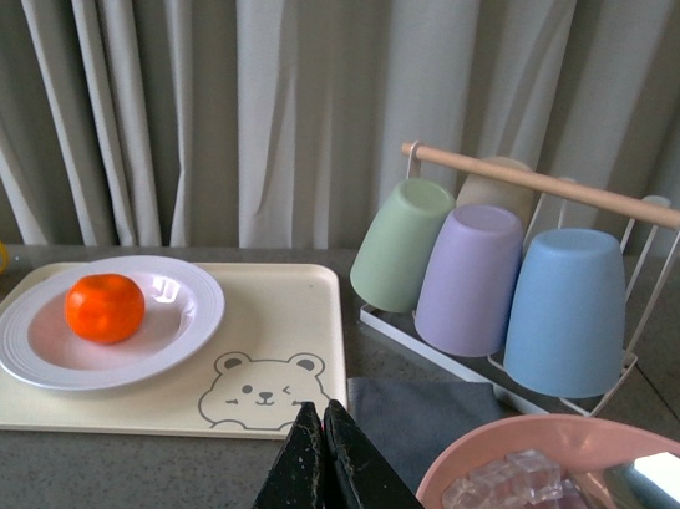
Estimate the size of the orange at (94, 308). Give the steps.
True size ~ 7.2 cm
Opposite edges: (65, 308), (143, 308)
Size in pixels = 143 - 65 = 78 px
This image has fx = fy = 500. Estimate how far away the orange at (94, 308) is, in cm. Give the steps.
Distance = focal length * true size / size in pixels = 500 * 7.2 / 78 = 46.2 cm
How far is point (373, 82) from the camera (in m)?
0.57
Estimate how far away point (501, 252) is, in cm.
35.0
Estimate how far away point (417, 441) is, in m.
0.38
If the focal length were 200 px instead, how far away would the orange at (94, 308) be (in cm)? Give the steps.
Distance = focal length * true size / size in pixels = 200 * 7.2 / 78 = 18.5 cm
